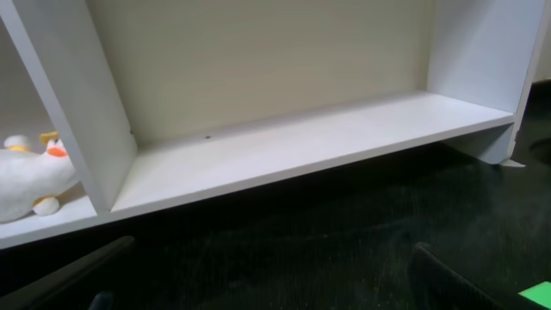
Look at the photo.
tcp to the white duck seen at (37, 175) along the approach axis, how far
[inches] Roughly 6.0 in.
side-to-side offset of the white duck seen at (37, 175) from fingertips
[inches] 10.3 in to the left.
